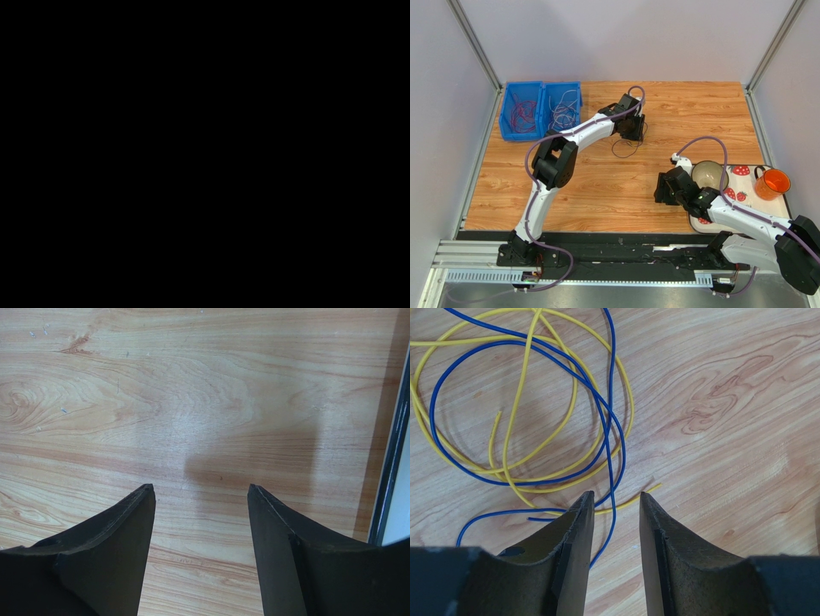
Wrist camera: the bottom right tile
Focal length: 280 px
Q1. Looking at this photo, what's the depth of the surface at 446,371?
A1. It's 12.3 centimeters away.

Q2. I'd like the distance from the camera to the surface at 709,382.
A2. Somewhere near 17.9 centimeters.

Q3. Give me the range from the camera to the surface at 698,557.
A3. The surface at 698,557 sits about 6.8 centimeters away.

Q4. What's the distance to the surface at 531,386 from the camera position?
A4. 14.8 centimeters.

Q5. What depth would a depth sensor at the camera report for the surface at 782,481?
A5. The surface at 782,481 sits about 22.3 centimeters away.

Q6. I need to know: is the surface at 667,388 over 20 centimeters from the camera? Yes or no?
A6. No

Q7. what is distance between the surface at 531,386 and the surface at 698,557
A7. My estimate is 12.1 centimeters.

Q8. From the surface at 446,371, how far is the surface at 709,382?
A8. Around 14.8 centimeters.

